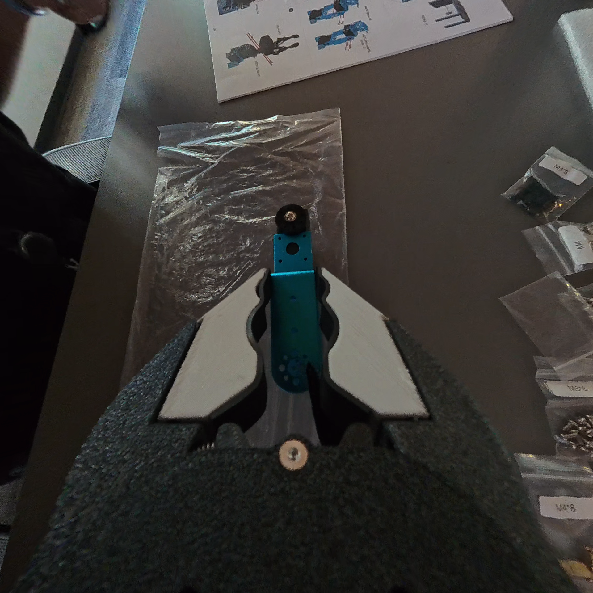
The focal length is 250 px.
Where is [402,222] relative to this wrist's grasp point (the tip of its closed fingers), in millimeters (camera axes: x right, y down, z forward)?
(84, -43, 44)

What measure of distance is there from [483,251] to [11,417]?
0.425 metres

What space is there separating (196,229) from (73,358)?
0.475 ft

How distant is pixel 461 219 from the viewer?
0.191 metres

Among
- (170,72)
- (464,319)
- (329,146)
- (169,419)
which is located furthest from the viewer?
(170,72)

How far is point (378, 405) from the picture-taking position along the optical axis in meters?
0.065

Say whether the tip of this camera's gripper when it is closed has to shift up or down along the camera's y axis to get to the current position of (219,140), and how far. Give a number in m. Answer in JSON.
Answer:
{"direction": "up", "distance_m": 0.134}

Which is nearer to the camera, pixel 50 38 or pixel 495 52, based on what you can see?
pixel 495 52

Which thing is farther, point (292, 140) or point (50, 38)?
point (50, 38)

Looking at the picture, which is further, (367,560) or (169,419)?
(169,419)

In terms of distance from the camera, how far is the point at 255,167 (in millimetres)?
226

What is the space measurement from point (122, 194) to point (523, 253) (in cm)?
34.2

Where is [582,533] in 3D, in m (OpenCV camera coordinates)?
(0.156, 0.129, 0.135)

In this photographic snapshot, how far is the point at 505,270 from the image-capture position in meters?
0.177

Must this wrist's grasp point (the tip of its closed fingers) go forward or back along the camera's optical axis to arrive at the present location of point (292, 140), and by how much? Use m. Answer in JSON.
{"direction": "forward", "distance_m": 0.076}

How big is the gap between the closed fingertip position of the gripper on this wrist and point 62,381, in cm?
21.0

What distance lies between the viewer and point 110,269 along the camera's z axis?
22.0 cm

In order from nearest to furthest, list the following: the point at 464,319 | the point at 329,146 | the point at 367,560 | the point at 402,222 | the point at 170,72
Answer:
the point at 367,560, the point at 464,319, the point at 402,222, the point at 329,146, the point at 170,72

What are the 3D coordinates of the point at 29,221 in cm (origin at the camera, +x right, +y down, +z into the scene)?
(-23.6, -6.7, 22.0)

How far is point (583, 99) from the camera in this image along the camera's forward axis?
20.2 centimetres

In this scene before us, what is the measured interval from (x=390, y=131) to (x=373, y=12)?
5.92 inches

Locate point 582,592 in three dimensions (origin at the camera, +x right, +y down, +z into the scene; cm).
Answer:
(14.9, 15.4, 13.0)

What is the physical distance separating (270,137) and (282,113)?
3.1cm

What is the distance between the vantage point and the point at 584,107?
0.656 feet

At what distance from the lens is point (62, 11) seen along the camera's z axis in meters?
0.227

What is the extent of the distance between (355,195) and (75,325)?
260 mm

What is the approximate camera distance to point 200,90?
0.259m
